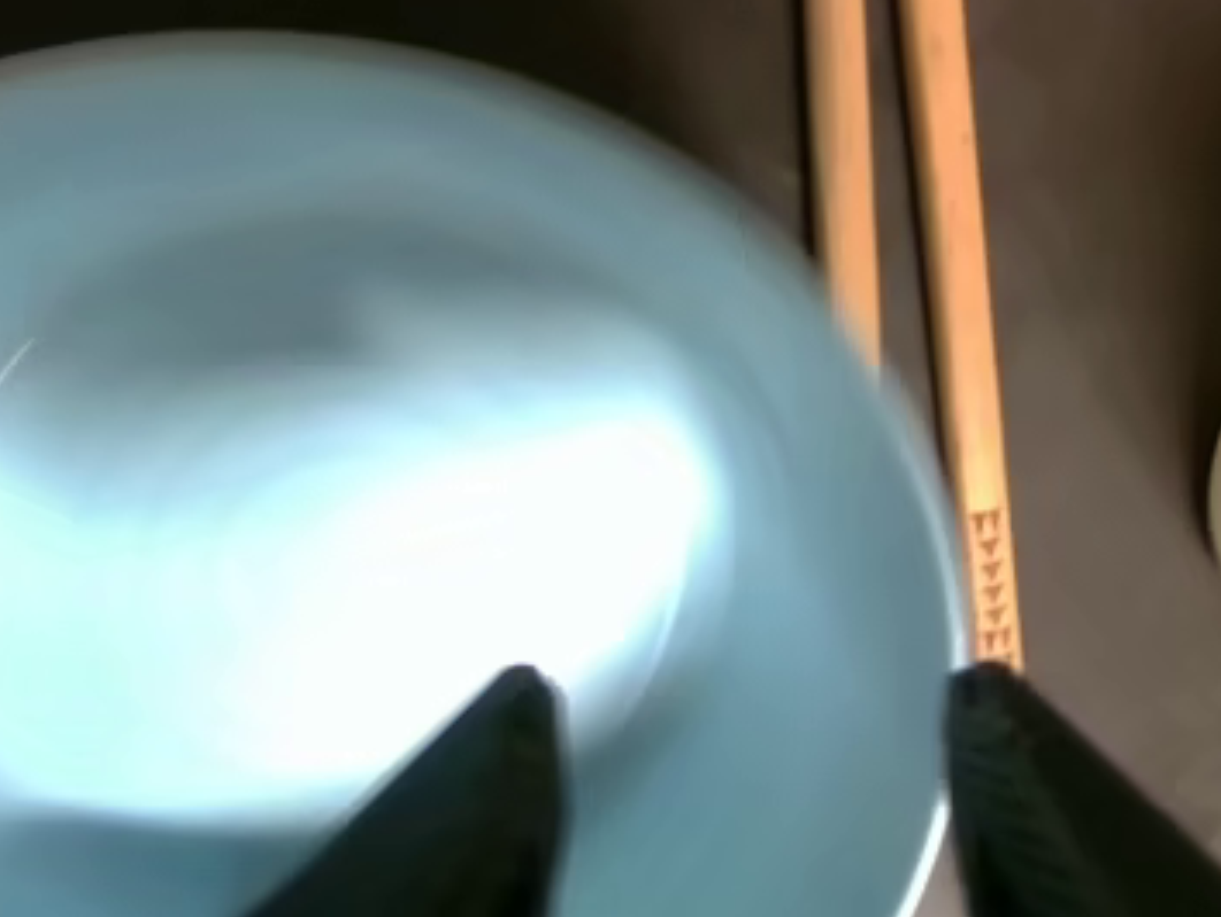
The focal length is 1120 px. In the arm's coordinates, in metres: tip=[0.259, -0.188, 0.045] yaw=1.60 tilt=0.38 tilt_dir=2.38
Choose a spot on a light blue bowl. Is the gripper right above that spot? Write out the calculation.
Light blue bowl: at (232, 391)
Going straight down, the gripper lands at: (637, 531)
Offset right in the image ≈ -0.044 m
Offset up in the image ≈ 0.020 m
Image right, in the arm's axes = (cos(yaw), sin(yaw)) = (cos(1.60), sin(1.60)) = (-0.029, 1.000)
Image up, in the arm's axes = (-sin(yaw), cos(yaw)) = (-1.000, -0.029)
Move = offset right × image right + offset up × image up = -0.044 × (-0.029, 1.000) + 0.020 × (-1.000, -0.029) = (-0.019, -0.045) m
New position = tip + move = (0.259, -0.188) + (-0.019, -0.045) = (0.240, -0.233) m
Distance to move = √((-0.019)² + (-0.045)²) = 0.049 m
Lined up (within 0.02 m)? 0.049 ≥ 0.02, so no
